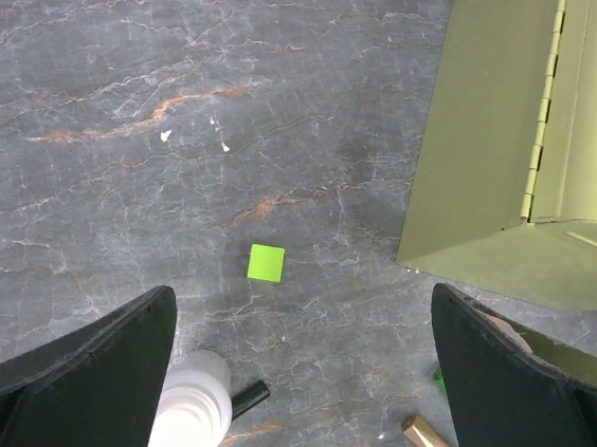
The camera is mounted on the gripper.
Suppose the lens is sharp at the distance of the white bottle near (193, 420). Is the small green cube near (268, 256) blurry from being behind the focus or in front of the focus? behind the focus
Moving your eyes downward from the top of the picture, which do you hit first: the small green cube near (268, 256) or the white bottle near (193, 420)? the small green cube
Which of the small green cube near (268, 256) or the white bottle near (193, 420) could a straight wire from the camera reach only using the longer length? the small green cube
